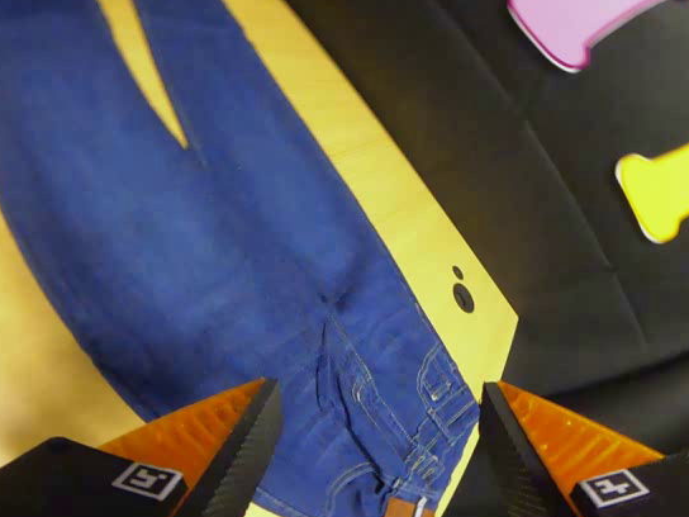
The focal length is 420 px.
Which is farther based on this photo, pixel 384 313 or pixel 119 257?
pixel 384 313

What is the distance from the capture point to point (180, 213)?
0.998 ft

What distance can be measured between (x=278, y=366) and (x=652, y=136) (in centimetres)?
53.7

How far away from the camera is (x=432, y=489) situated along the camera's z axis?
308 mm

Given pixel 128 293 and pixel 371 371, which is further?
pixel 371 371

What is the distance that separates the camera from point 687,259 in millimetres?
453

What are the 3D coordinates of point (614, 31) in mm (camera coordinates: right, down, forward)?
(338, -315, 347)

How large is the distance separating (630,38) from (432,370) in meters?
0.522

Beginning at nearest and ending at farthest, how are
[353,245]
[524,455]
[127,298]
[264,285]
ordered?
1. [524,455]
2. [127,298]
3. [264,285]
4. [353,245]

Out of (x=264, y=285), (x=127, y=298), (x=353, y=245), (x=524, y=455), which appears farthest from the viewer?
(x=353, y=245)

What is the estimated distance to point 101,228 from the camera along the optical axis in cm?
24.7

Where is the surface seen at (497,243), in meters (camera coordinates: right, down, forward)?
(0.250, -0.023, 0.632)

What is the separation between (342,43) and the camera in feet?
1.954

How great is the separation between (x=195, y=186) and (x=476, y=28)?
0.431 m

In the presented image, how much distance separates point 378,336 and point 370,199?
235 millimetres

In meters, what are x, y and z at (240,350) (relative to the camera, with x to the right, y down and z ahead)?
(-0.075, 0.076, 0.278)

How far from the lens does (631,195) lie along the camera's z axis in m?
0.458

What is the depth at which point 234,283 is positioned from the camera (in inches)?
12.00

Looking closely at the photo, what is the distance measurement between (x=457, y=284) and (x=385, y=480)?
0.370m

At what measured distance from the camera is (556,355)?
686 mm

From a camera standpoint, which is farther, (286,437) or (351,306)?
(351,306)

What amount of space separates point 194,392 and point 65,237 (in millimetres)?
141

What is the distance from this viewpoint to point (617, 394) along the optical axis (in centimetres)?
58.7
